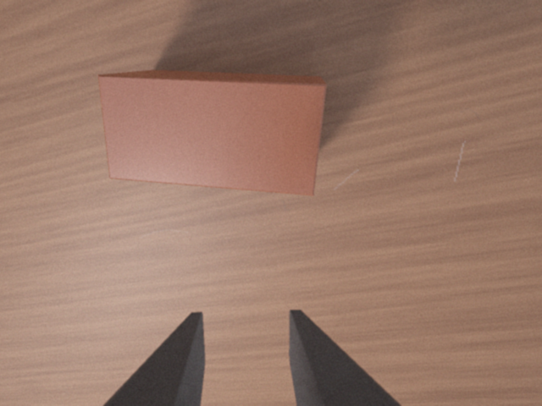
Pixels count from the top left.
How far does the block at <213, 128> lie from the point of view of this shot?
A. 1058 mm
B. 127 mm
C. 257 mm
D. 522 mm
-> B. 127 mm
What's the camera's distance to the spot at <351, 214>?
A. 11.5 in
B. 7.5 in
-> B. 7.5 in
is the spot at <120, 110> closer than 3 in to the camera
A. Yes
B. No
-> B. No
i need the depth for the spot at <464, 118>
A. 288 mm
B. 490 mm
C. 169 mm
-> C. 169 mm
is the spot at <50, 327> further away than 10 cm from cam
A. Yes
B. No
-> A. Yes
